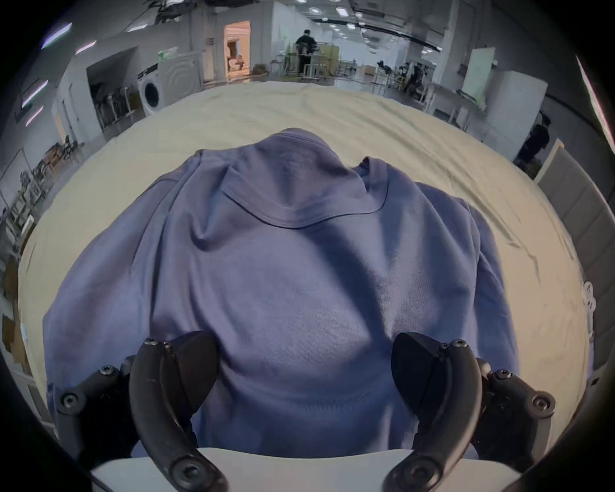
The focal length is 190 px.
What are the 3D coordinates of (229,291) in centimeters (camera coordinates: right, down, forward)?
(-4.5, 2.6, 10.1)

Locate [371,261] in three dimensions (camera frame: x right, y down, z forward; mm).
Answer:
(38, 9, 107)

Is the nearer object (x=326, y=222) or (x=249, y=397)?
(x=249, y=397)

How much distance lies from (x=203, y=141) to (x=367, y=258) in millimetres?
255

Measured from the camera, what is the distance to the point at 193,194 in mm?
125

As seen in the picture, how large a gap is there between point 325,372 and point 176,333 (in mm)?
87

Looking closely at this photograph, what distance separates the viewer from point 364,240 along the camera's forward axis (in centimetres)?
11.2

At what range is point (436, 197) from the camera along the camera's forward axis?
143 millimetres

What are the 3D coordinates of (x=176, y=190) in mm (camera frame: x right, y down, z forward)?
(-111, -47, 129)

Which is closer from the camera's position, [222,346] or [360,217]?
[222,346]

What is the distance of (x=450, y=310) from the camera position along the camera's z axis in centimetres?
9.7

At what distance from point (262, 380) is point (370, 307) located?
0.07 m

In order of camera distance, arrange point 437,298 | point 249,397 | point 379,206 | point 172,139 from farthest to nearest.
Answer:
point 172,139, point 379,206, point 437,298, point 249,397

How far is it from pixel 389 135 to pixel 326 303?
28.8cm

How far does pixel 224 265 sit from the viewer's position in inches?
4.30

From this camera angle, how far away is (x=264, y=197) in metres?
0.13

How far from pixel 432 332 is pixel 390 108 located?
569mm

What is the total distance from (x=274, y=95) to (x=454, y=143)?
1.534ft

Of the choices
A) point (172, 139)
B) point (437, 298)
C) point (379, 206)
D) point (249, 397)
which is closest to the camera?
point (249, 397)

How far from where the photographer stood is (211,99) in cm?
38.9

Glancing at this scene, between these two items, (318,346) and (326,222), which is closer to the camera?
(318,346)

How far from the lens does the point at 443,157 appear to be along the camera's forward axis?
24.1 cm

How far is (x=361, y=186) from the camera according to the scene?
13.6 cm
